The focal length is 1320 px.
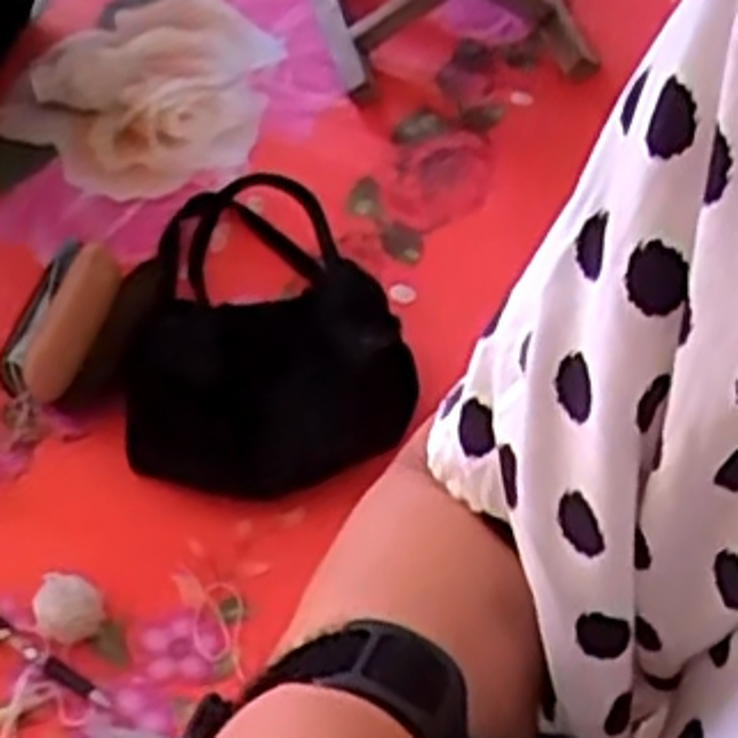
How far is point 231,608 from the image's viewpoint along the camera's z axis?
0.902m

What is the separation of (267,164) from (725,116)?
0.952 meters

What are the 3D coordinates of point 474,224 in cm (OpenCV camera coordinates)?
(9.3, -12.8, 115.9)

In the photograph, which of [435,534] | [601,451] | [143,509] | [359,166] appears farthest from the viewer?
[359,166]

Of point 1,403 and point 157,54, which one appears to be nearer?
point 1,403

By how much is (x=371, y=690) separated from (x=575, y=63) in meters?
1.131

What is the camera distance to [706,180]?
11.04 inches

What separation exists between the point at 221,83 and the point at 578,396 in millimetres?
999

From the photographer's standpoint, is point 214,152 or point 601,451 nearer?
point 601,451

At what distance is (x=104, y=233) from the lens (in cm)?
112.4

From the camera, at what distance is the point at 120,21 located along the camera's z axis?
4.271 ft

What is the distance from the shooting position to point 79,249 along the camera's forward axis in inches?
41.85

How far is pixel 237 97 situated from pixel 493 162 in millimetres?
254

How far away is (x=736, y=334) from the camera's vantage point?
0.911 ft

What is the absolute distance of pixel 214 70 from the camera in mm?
1272

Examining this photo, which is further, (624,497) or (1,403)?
(1,403)

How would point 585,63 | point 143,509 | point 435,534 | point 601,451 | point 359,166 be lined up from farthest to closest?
point 585,63, point 359,166, point 143,509, point 435,534, point 601,451

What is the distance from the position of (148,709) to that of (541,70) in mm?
771

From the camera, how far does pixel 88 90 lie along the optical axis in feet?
4.013

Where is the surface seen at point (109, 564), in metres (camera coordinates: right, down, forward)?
(-0.179, 0.135, 0.906)

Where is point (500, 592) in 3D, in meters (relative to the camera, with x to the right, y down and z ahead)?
(0.036, 0.062, 0.368)

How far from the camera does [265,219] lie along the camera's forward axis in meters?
1.149

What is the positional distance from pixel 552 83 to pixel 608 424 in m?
1.042
